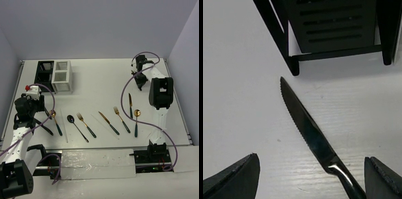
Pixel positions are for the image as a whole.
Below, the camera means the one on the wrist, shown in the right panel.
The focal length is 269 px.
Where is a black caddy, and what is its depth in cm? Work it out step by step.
Location: (329, 5)
Opposite edges: (264, 19), (400, 19)
Apparent size = 400 - 264 = 136 px
Real size ≈ 10.9 cm
Distance = focal length · real size / apparent size = 269 · 10.9 / 136 = 21.6 cm
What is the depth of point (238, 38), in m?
0.33
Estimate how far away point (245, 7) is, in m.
0.34
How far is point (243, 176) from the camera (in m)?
0.12
